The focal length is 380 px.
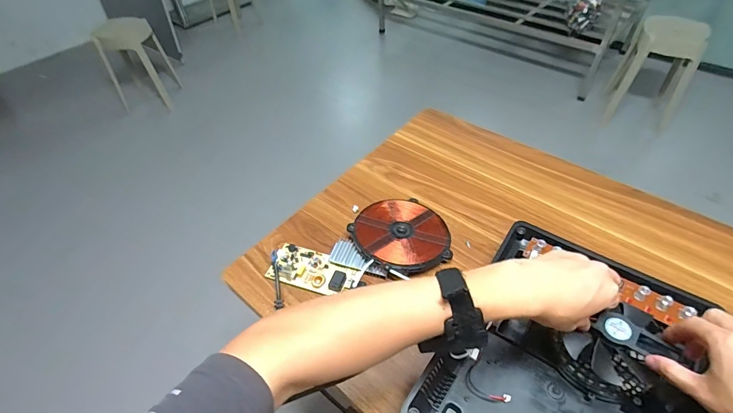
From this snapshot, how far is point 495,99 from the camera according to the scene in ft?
8.633

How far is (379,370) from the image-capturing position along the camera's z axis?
1.621 feet

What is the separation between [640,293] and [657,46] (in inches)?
71.86

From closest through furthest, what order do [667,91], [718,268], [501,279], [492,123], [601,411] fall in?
[501,279], [601,411], [718,268], [667,91], [492,123]

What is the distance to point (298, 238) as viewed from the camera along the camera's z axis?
65.2 cm

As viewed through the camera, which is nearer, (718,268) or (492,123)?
(718,268)

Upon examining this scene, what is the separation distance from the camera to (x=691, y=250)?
60.4 cm

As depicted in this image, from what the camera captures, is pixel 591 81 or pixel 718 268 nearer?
pixel 718 268

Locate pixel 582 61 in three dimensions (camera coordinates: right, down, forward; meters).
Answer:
(1.260, -0.846, 2.206)

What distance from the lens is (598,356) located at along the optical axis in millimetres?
415

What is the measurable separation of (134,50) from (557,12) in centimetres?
239.2

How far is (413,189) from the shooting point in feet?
2.352

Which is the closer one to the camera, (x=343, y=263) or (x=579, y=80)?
(x=343, y=263)

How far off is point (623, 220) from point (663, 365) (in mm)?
331

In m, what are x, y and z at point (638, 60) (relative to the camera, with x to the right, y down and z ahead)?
(1.324, -0.712, 1.844)

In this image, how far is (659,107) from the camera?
81.60 inches

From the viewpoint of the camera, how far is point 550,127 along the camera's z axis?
2406mm

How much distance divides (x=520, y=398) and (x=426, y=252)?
0.231m

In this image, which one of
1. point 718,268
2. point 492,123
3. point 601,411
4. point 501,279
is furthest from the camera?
point 492,123

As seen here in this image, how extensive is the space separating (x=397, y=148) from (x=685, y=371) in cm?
56.2

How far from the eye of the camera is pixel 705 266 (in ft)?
1.928

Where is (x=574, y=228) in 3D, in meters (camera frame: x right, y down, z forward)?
(0.346, 0.037, 0.627)

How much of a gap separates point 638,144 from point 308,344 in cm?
242.2
